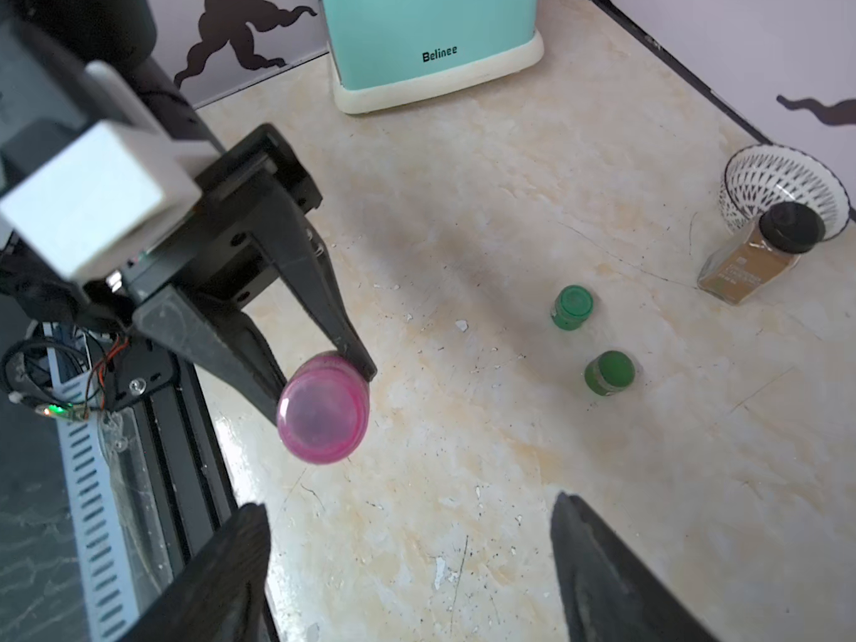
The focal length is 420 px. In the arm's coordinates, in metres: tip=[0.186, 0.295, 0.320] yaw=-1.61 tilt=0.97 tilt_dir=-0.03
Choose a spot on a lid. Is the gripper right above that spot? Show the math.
Lid: pixel (323, 409)
Spot straight below the gripper: (413, 530)
Gap right in the picture ≈ -0.032 m
Gap up in the picture ≈ 0.036 m
Picture right, in the arm's axes = (cos(yaw), sin(yaw)) = (cos(-1.61), sin(-1.61)) = (-0.039, -0.999)
Picture up, in the arm's axes = (-sin(yaw), cos(yaw)) = (0.999, -0.039)
Move = gap right * picture right + gap up * picture up = -0.032 * (-0.039, -0.999) + 0.036 * (0.999, -0.039) = (0.037, 0.031) m
New position = tip + move = (0.186, 0.295) + (0.037, 0.031) = (0.223, 0.326) m
Length of the move = sqrt(0.037^2 + 0.031^2) = 0.048 m
Lined up (within 0.02 m)? 0.048 >= 0.02, so no
